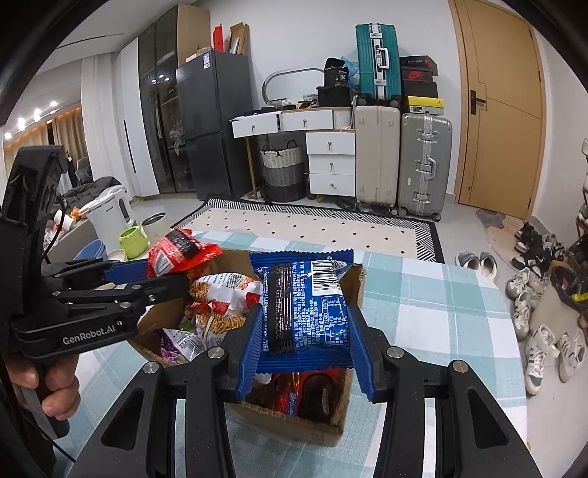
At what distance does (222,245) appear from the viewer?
0.53 m

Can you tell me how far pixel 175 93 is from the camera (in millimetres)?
1787

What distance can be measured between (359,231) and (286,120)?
108.5cm

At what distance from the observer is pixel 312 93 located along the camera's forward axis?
1.73 m

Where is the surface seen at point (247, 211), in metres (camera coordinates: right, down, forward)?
(-0.526, -0.398, 2.026)

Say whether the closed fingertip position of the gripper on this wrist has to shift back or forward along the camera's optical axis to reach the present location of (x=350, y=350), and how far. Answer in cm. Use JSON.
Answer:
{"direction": "back", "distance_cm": 2.8}

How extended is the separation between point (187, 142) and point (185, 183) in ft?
2.10

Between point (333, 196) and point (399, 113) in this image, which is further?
point (333, 196)

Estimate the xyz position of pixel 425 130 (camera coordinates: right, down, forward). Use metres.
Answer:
(0.858, -0.879, 1.260)

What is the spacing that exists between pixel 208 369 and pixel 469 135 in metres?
2.44

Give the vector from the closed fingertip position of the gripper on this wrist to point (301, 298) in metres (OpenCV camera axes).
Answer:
(-0.003, -0.011, 0.000)

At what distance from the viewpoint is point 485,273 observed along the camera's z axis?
102.6cm

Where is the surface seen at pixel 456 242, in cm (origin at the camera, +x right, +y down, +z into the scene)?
(109.3, -8.4, 136.3)

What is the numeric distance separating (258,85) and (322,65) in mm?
714

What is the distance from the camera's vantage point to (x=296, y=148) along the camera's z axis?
1.86m

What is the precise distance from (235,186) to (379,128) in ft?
4.84

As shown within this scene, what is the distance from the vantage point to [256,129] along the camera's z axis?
1.72 m

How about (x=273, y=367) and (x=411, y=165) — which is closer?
(x=273, y=367)

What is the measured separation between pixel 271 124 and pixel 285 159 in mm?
344

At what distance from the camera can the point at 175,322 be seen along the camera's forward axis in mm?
236

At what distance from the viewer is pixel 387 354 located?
2.94 inches

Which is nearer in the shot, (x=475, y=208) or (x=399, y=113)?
(x=399, y=113)

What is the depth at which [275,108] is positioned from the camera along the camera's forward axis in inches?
67.41

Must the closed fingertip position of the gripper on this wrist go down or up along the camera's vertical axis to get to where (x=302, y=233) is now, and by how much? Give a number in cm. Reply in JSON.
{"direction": "up", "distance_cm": 18.3}

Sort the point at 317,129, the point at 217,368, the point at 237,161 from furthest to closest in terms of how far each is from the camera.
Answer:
the point at 237,161
the point at 317,129
the point at 217,368

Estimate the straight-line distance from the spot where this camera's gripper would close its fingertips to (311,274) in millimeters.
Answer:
28

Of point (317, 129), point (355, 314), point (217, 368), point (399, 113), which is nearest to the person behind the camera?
point (217, 368)
